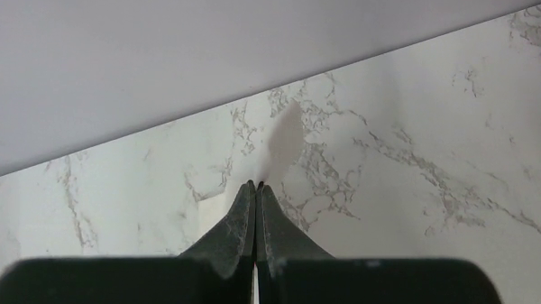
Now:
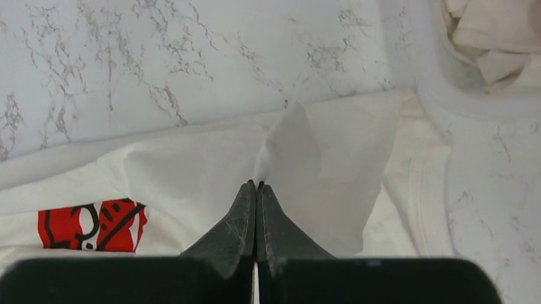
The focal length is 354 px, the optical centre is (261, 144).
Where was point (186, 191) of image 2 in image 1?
out of view
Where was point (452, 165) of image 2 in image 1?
out of view
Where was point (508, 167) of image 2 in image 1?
out of view
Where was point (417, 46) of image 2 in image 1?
out of view
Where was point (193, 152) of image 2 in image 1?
out of view
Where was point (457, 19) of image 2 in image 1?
out of view
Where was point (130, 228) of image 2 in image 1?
out of view
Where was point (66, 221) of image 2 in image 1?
out of view
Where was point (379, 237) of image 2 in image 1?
out of view
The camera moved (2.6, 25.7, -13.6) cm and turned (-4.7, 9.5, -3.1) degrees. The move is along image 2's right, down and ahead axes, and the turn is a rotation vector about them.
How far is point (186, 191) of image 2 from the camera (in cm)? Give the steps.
Same point in image 1: out of view, so can't triangulate
Estimated depth ≈ 32.6 cm
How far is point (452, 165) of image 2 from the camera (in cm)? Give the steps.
Same point in image 1: out of view, so can't triangulate
Estimated depth ≈ 29.6 cm
